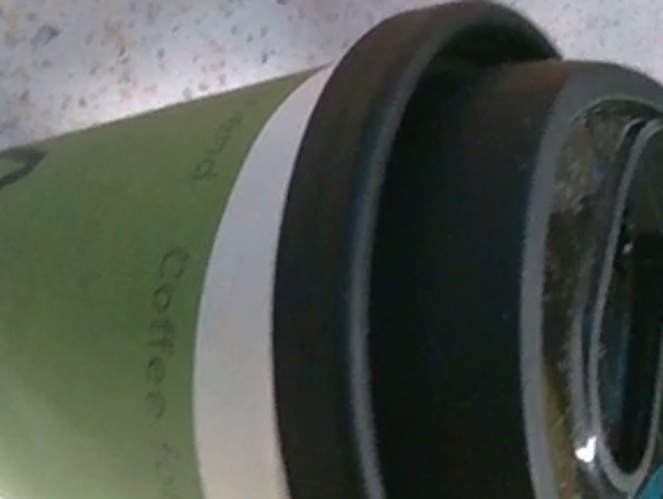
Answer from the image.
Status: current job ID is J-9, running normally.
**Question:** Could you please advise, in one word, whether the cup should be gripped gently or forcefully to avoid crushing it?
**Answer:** Gently

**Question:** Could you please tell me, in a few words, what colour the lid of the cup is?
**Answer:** Black

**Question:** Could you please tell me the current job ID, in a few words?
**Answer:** J-9

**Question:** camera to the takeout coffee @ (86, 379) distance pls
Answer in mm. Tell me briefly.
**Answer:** Estimated at 109 millimeters.

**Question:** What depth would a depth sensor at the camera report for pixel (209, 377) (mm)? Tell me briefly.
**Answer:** Around 95 millimeters.

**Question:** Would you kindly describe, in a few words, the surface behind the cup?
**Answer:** A pale, speckled surface

